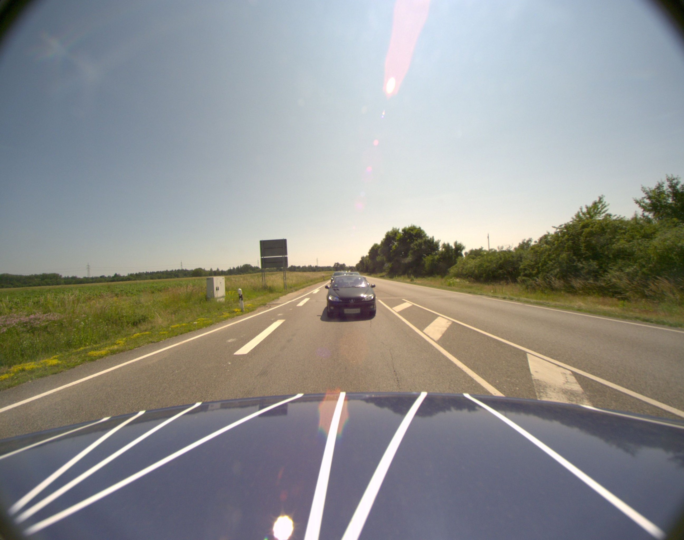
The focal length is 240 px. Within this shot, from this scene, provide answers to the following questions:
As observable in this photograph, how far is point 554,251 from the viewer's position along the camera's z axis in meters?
13.7

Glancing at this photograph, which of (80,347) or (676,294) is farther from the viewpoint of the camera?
(676,294)

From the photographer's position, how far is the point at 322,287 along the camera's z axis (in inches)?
924

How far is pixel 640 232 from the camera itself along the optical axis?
12.6 metres

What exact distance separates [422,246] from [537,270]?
2329 centimetres

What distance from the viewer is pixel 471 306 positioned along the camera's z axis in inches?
395

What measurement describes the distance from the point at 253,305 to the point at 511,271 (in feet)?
62.9

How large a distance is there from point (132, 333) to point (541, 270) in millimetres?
19016

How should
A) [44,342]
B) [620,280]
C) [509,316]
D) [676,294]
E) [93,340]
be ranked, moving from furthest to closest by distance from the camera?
[620,280] → [676,294] → [509,316] → [93,340] → [44,342]

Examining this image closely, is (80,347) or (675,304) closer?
(80,347)

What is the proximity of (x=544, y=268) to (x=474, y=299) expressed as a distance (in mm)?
5388

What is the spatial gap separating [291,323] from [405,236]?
44095 mm

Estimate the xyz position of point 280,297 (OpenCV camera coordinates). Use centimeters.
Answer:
(-414, 160, 1575)

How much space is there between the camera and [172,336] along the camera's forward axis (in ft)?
22.0

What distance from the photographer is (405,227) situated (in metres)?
47.7

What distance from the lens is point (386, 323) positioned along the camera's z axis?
24.2 ft

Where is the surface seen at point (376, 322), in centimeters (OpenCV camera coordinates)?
(106, 157, 762)

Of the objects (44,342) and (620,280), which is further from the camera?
(620,280)

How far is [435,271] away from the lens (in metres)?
32.5

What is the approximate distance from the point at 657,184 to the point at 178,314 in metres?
25.8

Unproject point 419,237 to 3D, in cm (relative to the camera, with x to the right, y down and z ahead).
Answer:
(1485, -679, 4684)

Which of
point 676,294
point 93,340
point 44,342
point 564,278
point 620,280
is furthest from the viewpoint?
point 564,278

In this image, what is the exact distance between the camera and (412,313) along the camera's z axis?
9.04 meters
